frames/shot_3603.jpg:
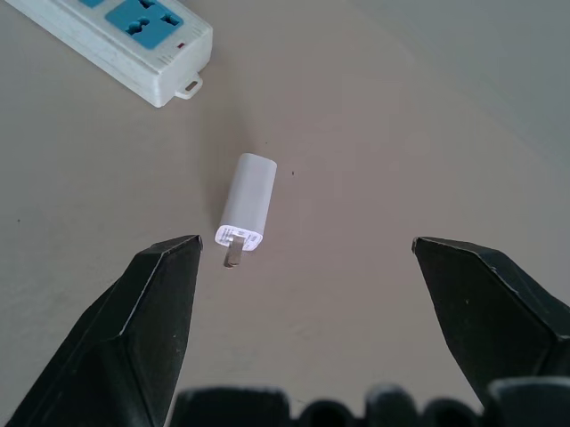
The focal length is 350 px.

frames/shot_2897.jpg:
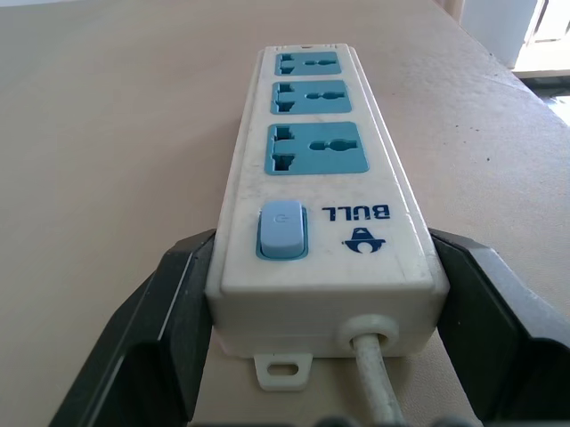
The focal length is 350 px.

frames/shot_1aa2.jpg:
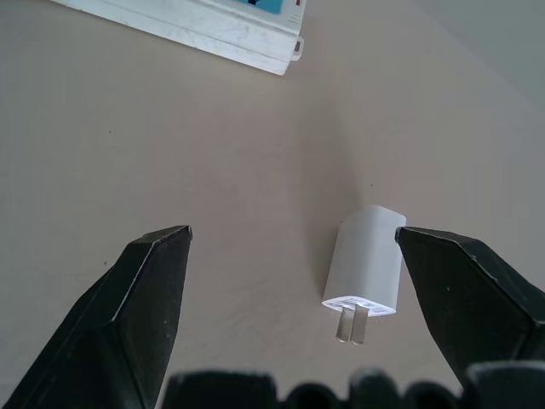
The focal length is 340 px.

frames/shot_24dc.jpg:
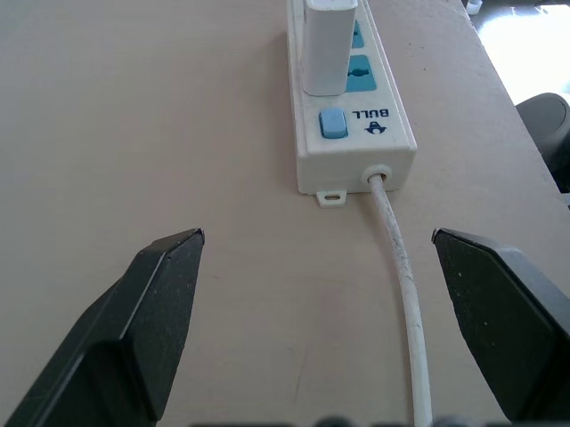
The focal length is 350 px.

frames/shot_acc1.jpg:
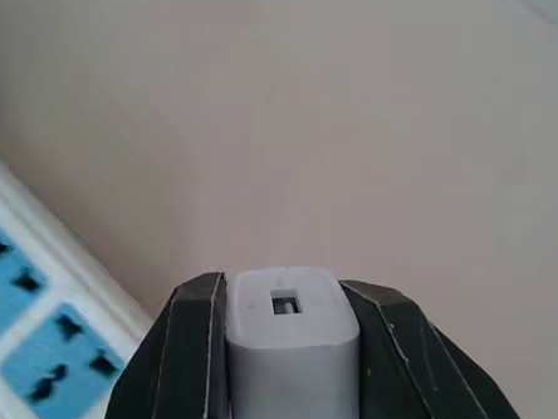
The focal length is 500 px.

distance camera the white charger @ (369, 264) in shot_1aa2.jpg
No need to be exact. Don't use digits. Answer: Seven inches
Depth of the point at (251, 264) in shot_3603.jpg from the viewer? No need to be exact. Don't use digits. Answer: Nine inches
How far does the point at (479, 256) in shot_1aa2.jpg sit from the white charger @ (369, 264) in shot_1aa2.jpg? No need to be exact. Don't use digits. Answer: Four inches
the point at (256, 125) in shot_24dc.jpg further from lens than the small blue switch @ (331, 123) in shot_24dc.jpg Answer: Yep
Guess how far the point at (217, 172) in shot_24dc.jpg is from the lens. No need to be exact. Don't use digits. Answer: Eight inches
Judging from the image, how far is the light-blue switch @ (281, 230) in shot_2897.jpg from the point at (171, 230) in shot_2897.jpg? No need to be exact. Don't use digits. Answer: Three inches
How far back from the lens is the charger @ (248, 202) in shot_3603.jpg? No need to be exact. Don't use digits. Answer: Eight inches
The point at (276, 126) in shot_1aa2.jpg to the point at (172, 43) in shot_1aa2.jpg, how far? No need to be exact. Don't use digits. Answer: Three inches
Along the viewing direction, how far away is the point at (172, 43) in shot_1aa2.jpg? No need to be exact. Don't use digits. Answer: Eight inches
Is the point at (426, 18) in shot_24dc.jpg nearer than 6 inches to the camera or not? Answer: Nope
